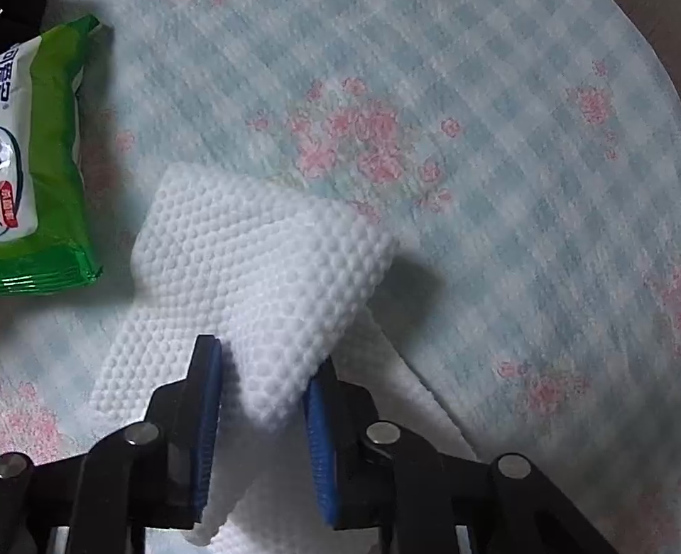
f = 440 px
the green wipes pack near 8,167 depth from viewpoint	0.10 meters
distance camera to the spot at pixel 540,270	0.15 meters
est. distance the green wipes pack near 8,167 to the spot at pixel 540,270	0.18 meters
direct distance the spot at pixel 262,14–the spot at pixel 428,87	0.07 meters
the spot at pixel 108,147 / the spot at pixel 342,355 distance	0.11 meters
